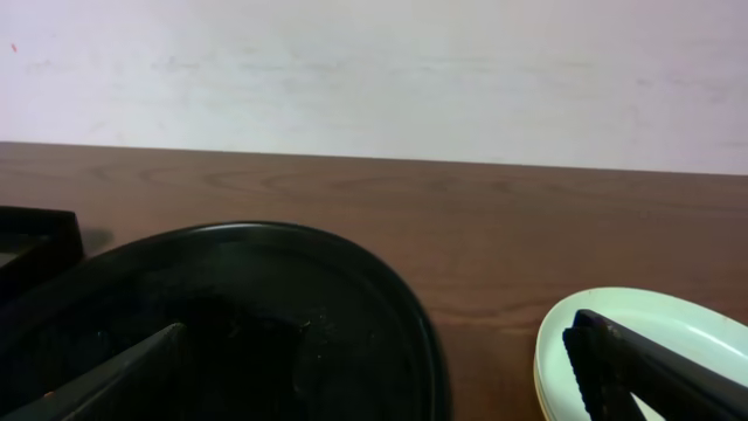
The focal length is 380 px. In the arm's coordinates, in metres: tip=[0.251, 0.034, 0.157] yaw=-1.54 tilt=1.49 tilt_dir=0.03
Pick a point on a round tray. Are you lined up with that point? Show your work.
Round tray: pixel (235, 250)
Where the gripper would land, going straight down: below the image
Error right in the image ≈ -0.147 m
Error up in the image ≈ 0.261 m
Image right, in the arm's axes = (cos(yaw), sin(yaw)) = (cos(-1.54), sin(-1.54)) = (0.031, -1.000)
Image up, in the arm's axes = (-sin(yaw), cos(yaw)) = (1.000, 0.031)
Move = error right * image right + error up * image up = -0.147 * (0.031, -1.000) + 0.261 * (1.000, 0.031) = (0.256, 0.155) m
Target = tip + move = (0.251, 0.034) + (0.256, 0.155) = (0.507, 0.189) m
Distance to move = sqrt(0.256^2 + 0.155^2) = 0.299 m
Lined up (within 0.02 m)? 0.299 >= 0.02, so no
